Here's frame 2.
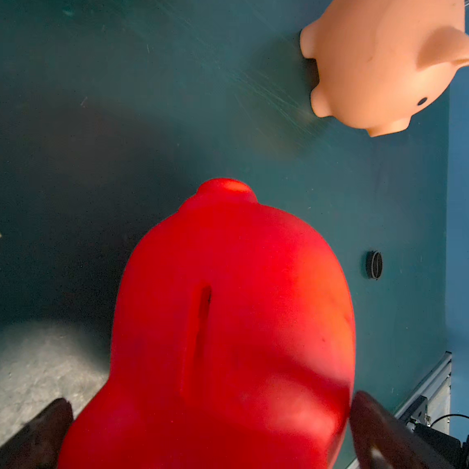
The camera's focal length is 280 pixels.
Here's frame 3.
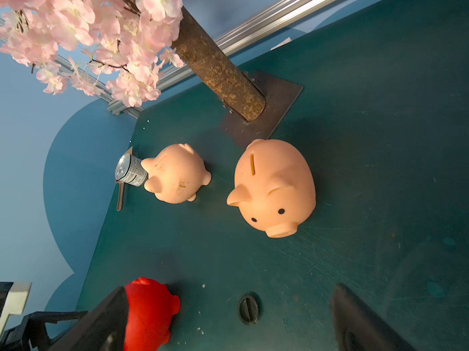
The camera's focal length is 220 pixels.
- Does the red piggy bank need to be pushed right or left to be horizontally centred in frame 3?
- Right.
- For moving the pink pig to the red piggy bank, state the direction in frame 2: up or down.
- Down.
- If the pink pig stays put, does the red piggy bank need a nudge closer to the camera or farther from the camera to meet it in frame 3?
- Closer.
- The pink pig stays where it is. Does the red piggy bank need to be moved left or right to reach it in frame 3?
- Right.
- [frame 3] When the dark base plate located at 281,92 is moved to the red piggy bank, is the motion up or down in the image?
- Down.
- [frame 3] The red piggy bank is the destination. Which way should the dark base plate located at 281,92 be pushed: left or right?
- Left.
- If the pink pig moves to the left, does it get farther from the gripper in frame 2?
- No.
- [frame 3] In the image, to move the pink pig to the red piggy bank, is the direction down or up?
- Down.
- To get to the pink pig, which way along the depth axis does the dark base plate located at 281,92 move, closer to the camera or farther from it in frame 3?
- Closer.
